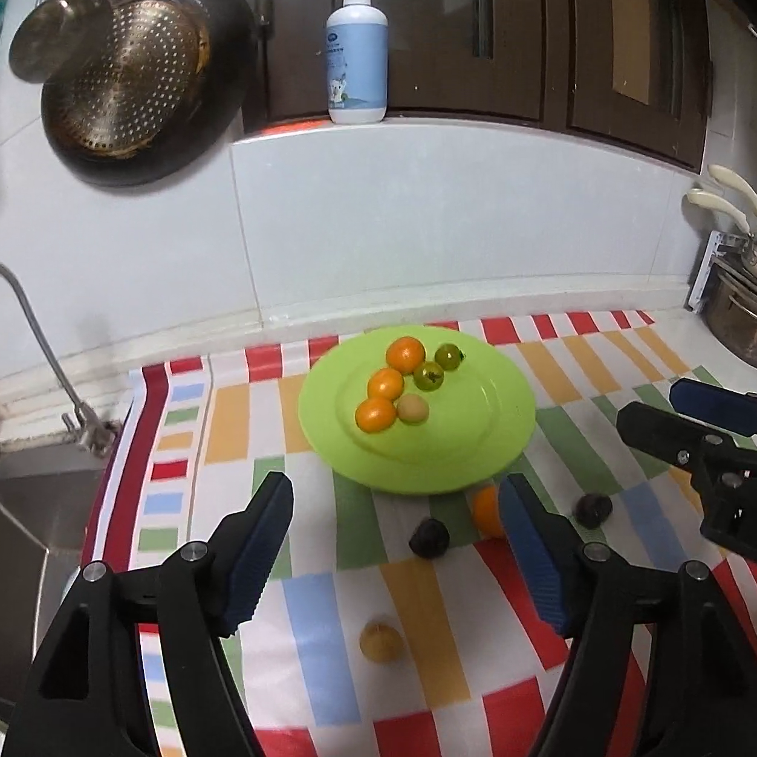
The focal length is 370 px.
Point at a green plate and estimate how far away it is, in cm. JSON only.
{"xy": [479, 451], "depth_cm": 30.0}
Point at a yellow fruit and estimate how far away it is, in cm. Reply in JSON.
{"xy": [382, 641], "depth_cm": 17.8}
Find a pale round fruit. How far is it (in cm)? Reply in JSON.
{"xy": [413, 409], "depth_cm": 32.2}
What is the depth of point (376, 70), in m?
0.261
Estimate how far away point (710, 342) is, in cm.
45.3
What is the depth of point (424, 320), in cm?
43.4
